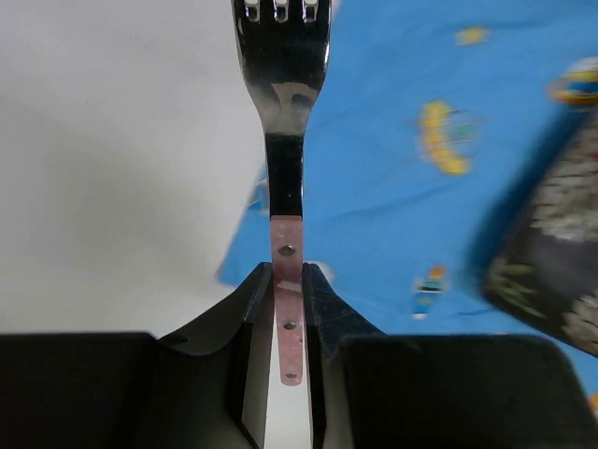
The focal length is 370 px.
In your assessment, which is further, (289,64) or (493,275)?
(493,275)

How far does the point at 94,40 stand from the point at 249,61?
0.591 ft

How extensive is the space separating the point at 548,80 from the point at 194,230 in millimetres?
269

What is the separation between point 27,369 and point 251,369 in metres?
0.057

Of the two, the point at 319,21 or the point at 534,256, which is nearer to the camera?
the point at 319,21

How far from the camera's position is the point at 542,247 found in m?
0.290

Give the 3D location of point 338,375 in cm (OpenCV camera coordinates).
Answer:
(0.4, 1.7, 4.3)

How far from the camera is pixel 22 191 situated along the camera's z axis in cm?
24.5

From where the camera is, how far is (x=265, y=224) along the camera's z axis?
0.268m

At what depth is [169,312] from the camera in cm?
28.8

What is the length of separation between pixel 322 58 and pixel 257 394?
8.8 centimetres

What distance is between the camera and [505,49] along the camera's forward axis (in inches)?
9.42

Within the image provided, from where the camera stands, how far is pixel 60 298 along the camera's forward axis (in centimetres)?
27.5

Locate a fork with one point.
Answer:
[285, 140]

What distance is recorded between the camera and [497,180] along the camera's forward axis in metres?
0.269

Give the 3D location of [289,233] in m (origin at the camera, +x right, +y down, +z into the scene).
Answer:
(-0.004, 0.001, 0.130)

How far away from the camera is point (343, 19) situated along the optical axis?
0.226 meters

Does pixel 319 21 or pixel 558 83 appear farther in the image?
pixel 558 83
